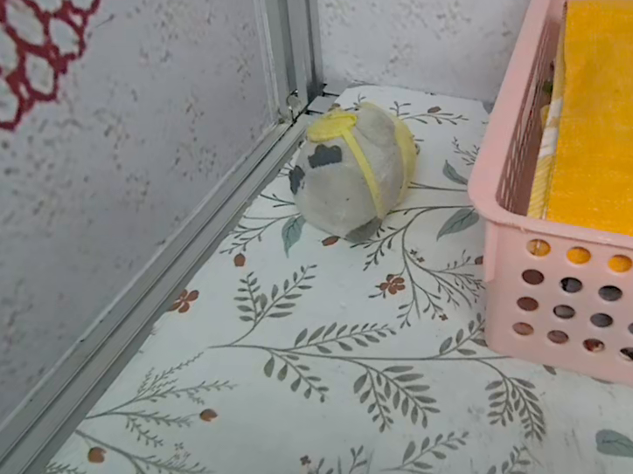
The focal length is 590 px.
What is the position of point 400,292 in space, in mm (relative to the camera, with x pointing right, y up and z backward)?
(44, -26, -292)

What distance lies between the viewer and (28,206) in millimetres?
328

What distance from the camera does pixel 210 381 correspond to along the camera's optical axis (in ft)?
0.89

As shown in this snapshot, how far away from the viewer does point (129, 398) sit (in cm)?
27.1

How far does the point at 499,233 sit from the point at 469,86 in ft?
0.92

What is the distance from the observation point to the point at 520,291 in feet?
0.71

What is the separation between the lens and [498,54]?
1.395 feet

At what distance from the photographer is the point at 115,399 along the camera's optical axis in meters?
0.27

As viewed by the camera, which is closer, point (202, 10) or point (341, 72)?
point (202, 10)

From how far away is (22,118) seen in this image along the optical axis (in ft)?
1.04

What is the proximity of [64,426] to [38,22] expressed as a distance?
0.18 metres

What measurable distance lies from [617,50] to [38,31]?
0.944 feet

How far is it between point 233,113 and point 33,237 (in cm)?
17.1

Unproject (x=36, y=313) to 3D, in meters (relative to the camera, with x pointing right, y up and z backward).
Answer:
(-0.136, -0.036, -0.328)

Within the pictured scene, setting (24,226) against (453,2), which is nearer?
(24,226)

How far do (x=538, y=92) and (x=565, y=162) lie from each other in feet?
0.32

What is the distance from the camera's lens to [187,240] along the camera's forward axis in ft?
1.13

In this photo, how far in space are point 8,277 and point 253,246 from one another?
116mm

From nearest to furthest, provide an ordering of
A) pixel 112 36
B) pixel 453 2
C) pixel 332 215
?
pixel 332 215, pixel 112 36, pixel 453 2

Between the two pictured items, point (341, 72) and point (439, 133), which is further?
point (341, 72)

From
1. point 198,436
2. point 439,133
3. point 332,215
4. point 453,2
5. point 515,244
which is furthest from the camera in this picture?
point 453,2

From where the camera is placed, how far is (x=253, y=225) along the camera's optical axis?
0.34 metres

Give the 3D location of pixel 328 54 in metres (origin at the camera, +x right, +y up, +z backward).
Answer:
(0.013, 0.147, -0.507)
